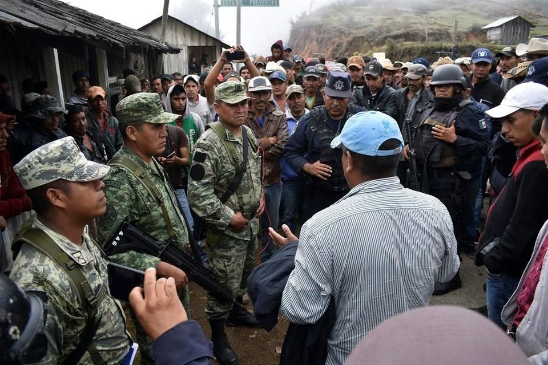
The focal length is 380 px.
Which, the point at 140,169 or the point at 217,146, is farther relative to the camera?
the point at 217,146

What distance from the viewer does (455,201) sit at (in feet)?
13.5

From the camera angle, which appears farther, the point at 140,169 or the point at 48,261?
the point at 140,169

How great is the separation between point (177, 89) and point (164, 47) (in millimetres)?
3998

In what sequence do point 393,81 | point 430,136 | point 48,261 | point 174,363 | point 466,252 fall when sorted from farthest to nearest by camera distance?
point 393,81 → point 466,252 → point 430,136 → point 48,261 → point 174,363

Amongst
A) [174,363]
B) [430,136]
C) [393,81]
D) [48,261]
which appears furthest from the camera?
[393,81]

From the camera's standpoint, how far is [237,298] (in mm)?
3934

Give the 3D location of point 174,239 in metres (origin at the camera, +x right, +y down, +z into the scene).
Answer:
(-0.71, 0.41, 2.73)

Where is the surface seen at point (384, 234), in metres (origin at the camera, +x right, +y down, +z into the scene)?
(0.49, 0.23, 1.69)

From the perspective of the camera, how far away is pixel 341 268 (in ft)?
5.52

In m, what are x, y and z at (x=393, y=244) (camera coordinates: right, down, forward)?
(0.54, 0.28, 1.70)

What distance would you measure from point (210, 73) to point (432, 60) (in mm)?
30749

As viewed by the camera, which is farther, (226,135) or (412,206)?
(226,135)

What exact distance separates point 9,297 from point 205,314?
8.63 feet

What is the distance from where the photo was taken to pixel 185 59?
17.7 metres

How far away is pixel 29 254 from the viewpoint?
1.70 metres

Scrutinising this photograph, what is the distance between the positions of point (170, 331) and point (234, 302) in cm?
200

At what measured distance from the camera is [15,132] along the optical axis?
12.8 ft

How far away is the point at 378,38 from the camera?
40.5 meters

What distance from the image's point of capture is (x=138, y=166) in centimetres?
261

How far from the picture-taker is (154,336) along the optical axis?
4.26 feet

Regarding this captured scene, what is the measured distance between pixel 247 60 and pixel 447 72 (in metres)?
2.68

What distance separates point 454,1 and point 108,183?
252 ft
